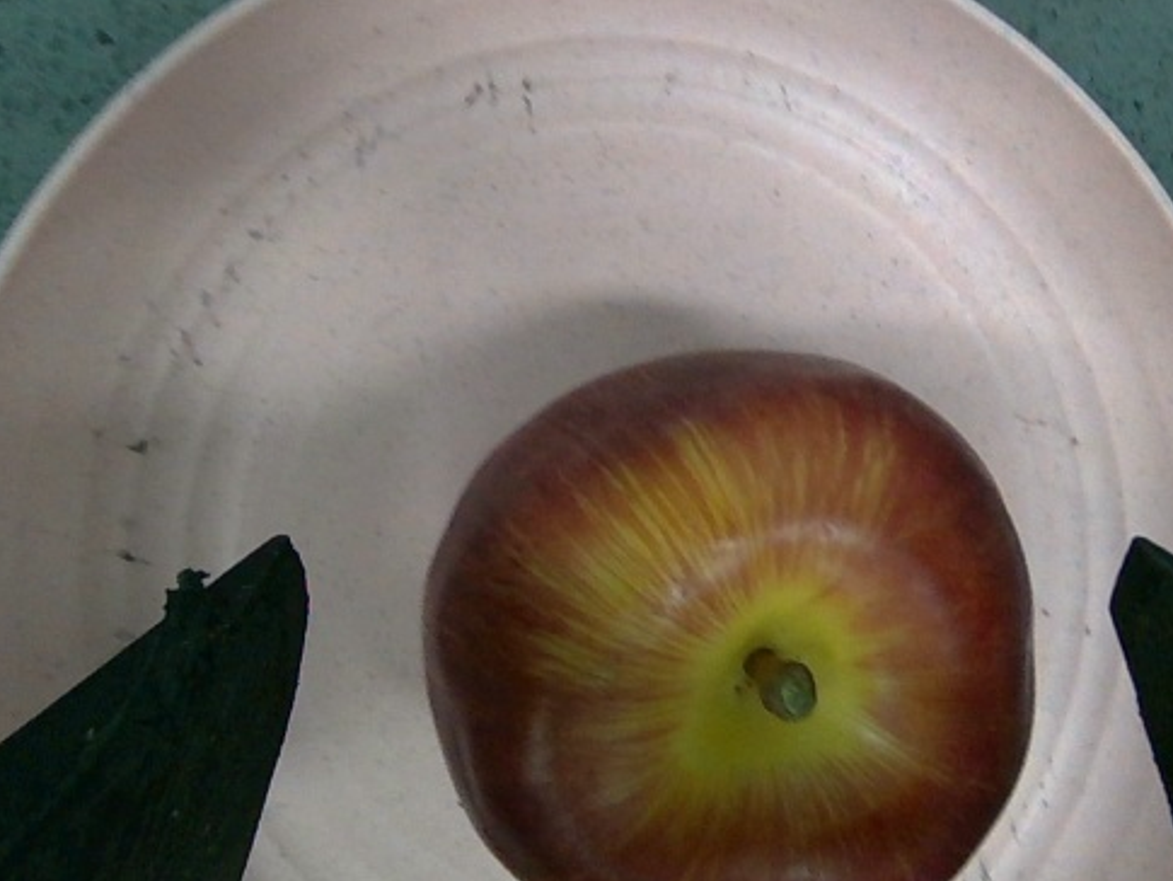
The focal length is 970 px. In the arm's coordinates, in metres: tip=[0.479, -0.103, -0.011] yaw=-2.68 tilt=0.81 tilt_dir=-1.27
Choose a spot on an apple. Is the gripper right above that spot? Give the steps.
Apple: at (731, 630)
Where the gripper would land: (701, 573)
Gap right in the picture ≈ 0.004 m
Gap up in the picture ≈ -0.005 m
Picture right, in the arm's axes = (cos(yaw), sin(yaw)) = (cos(-2.68), sin(-2.68)) = (-0.895, -0.445)
Picture up, in the arm's axes = (-sin(yaw), cos(yaw)) = (0.445, -0.895)
Move = gap right × picture right + gap up × picture up = 0.004 × (-0.895, -0.445) + (-0.005) × (0.445, -0.895) = (-0.006, 0.003) m
Goal = tip + move = (0.479, -0.103) + (-0.006, 0.003) = (0.473, -0.100) m
Distance to move = √((-0.006)² + 0.003²) = 0.007 m
Lined up (within 0.02 m)? 0.007 < 0.02, so yes
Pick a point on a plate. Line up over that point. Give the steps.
Plate: at (521, 146)
Where the gripper would land: (701, 573)
Gap right in the picture ≈ -0.016 m
Gap up in the picture ≈ 0.082 m
Picture right, in the arm's axes = (cos(yaw), sin(yaw)) = (cos(-2.68), sin(-2.68)) = (-0.895, -0.445)
Picture up, in the arm's axes = (-sin(yaw), cos(yaw)) = (0.445, -0.895)
Move = gap right × picture right + gap up × picture up = -0.016 × (-0.895, -0.445) + 0.082 × (0.445, -0.895) = (0.051, -0.066) m
Goal = tip + move = (0.479, -0.103) + (0.051, -0.066) = (0.530, -0.169) m
Distance to move = √(0.051² + (-0.066)²) = 0.083 m
Already lined up (within 0.02 m)? 0.083 ≥ 0.02, so no
